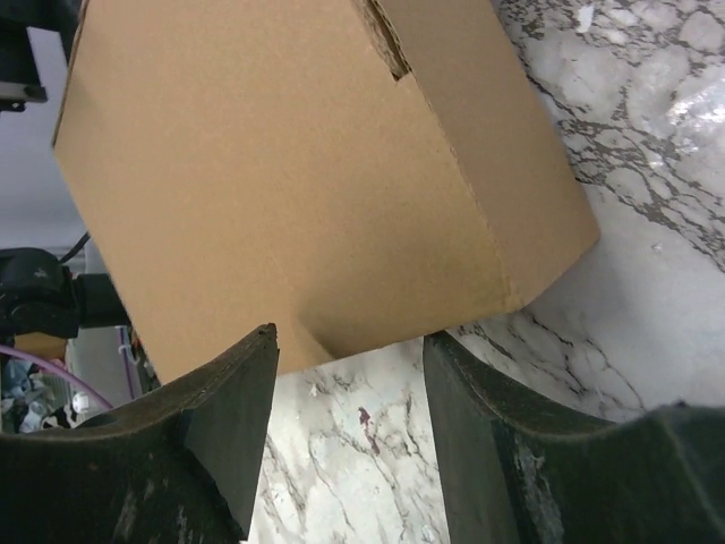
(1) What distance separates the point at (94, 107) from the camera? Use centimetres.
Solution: 22.6 centimetres
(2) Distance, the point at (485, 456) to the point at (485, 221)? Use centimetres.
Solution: 5.5 centimetres
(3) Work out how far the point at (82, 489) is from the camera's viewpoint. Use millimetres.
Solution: 52 millimetres
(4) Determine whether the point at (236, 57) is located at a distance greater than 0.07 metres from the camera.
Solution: Yes
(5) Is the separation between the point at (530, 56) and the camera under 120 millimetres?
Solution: No
